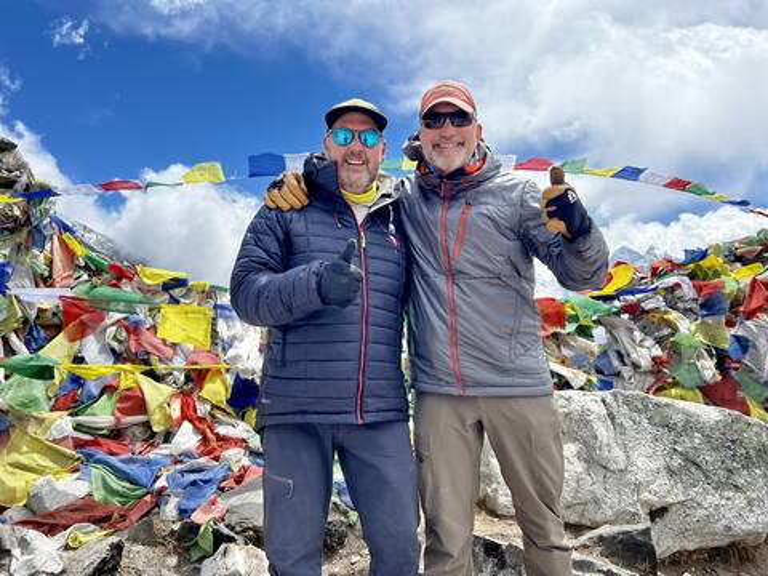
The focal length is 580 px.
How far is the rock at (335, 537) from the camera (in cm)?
469.3
